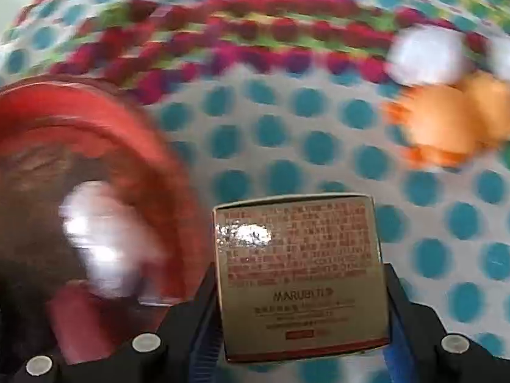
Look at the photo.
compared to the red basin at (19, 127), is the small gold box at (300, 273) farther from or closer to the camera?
closer
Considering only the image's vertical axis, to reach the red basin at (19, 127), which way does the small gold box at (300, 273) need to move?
up
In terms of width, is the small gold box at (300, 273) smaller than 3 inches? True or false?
true
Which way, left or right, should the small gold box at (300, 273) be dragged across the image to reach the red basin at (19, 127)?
left
